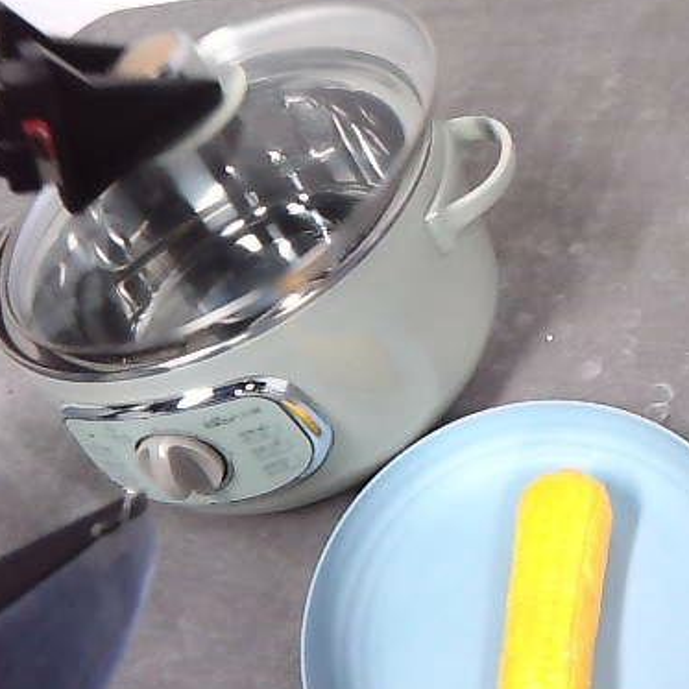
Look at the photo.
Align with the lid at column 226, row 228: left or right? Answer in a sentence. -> In this image, the lid at column 226, row 228 sits on the gripper's left.
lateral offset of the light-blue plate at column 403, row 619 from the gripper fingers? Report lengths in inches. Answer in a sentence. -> Lining my fingers up with the light-blue plate at column 403, row 619 takes a sideways move of 0.8 inches to the left.
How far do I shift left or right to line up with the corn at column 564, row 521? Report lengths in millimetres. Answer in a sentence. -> Seen from the wrist camera, the corn at column 564, row 521 is offset from the fingertips by 48 millimetres to the right.
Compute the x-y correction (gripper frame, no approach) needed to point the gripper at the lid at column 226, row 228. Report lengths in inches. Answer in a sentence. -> The sideways and vertical offset from the gripper's axis to the lid at column 226, row 228 is 5.4 inches to the left and 1.6 inches down.
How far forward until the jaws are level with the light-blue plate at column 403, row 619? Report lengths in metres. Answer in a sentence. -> The forward offset of the light-blue plate at column 403, row 619 from the gripper's fingertips along the tool axis is 0.193 metres.
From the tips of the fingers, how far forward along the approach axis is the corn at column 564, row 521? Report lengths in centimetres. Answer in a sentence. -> The forward distance from the fingertips along the gripper's pointing direction to the corn at column 564, row 521 is 18.2 centimetres.
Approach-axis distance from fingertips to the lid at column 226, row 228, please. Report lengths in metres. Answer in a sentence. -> The remaining forward travel before the fingers are even with the lid at column 226, row 228 is 0.393 metres.
